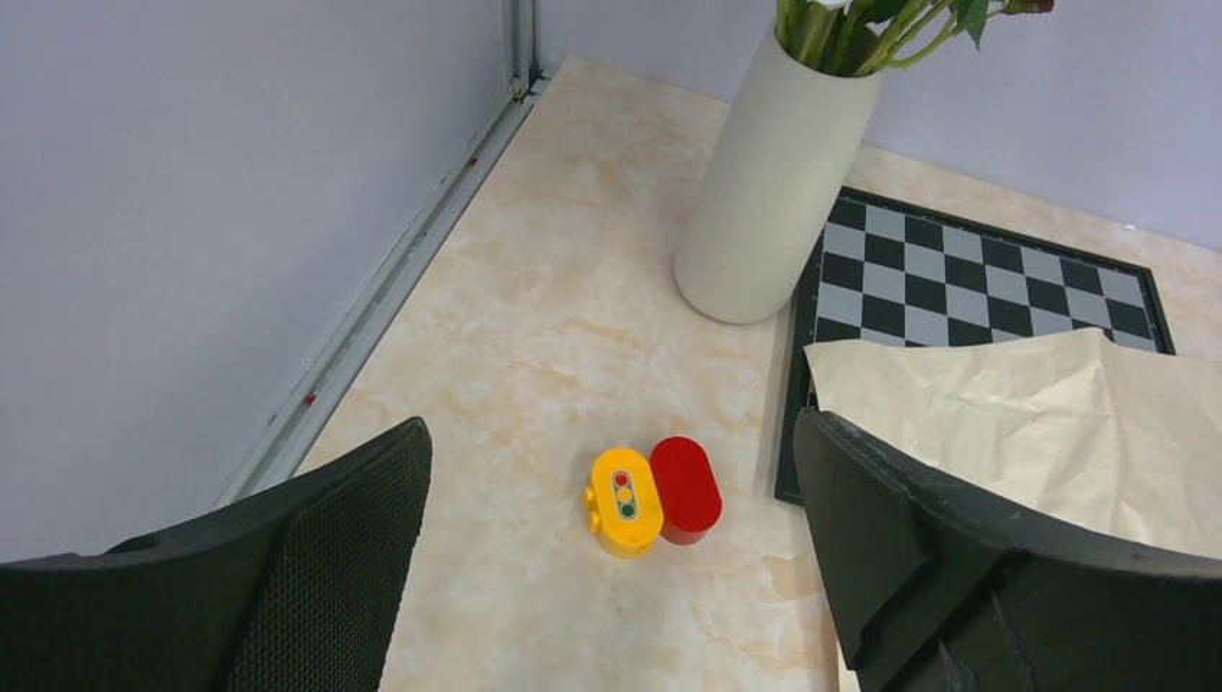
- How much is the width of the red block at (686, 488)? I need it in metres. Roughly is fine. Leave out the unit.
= 0.04
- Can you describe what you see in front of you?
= Between my two black gripper fingers, a yellow block with a traffic-light design and a red block sit side by side on a marbled beige surface, with a pale vase of stems, a black-and-grey checkered board and a crumpled cream sheet nearby.
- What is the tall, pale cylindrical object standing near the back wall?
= A vase holding plant stems
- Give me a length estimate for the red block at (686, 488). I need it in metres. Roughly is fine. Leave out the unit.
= 0.07
